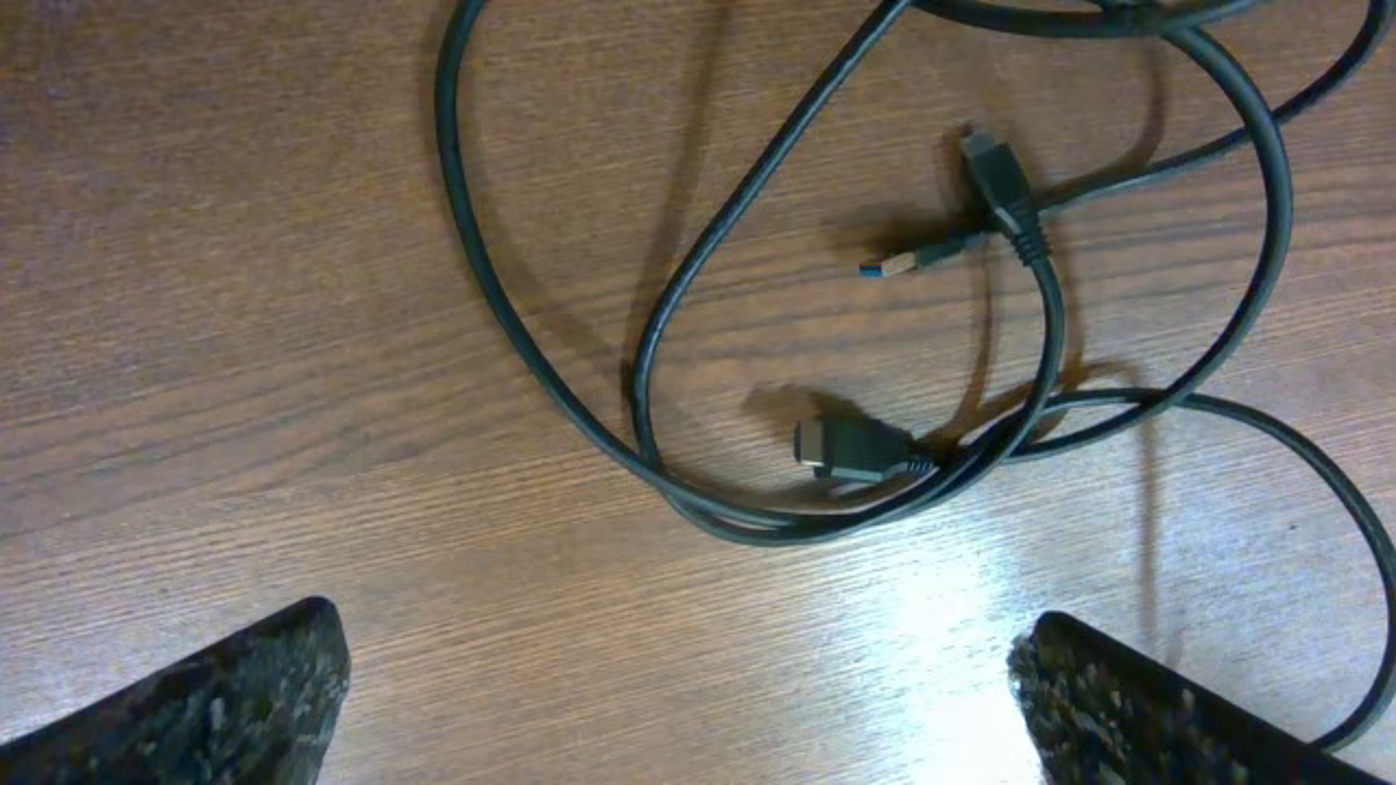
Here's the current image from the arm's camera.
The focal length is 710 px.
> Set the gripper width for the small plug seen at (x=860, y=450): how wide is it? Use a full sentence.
To fit around the small plug seen at (x=860, y=450), the fingers should spread 2.0 cm.
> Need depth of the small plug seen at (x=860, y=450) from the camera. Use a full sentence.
The small plug seen at (x=860, y=450) has a depth from the camera of 22.4 cm.
